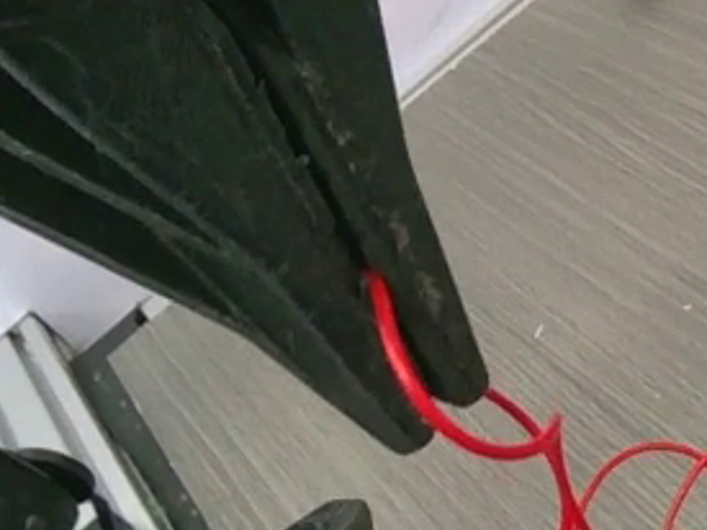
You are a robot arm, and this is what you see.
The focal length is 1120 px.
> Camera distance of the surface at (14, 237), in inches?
around 28.3 inches
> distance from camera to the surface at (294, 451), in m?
around 0.528 metres
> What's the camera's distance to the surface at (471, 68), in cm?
around 66.8 centimetres
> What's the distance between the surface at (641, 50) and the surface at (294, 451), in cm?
around 27.8 centimetres
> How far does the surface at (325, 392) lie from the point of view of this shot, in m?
around 0.156 metres
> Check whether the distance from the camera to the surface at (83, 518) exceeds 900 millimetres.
no
